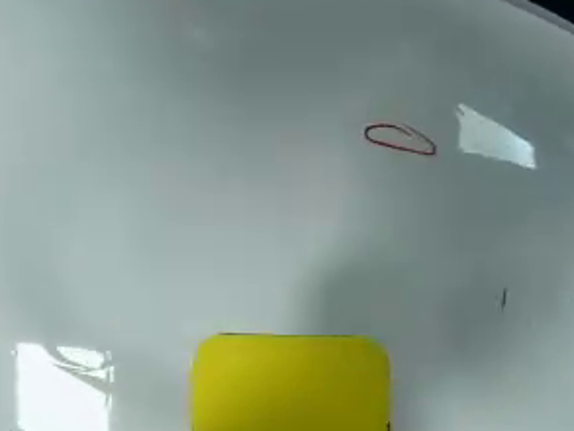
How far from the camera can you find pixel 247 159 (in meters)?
0.21

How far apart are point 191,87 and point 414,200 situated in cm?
13.6

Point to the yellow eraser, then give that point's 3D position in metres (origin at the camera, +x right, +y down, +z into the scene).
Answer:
[290, 416], at (0.001, 0.045, 0.086)

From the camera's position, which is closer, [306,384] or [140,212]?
[306,384]

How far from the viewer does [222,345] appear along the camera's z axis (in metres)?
0.09

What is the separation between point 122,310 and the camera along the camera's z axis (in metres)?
0.19

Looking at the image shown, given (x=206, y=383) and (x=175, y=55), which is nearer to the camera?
(x=206, y=383)

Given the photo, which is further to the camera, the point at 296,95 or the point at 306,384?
the point at 296,95

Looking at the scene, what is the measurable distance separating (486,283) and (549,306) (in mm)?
53

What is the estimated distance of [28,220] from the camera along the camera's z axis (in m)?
0.19

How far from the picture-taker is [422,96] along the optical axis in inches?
9.11

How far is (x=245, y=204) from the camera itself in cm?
20.7

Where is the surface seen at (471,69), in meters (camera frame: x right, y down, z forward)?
(0.118, -0.101, 0.241)

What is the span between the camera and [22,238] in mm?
191

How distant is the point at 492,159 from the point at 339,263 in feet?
0.39

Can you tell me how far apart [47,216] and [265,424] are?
17.2cm

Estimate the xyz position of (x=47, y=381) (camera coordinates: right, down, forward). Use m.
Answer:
(-0.126, 0.081, 0.177)

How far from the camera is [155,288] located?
194mm
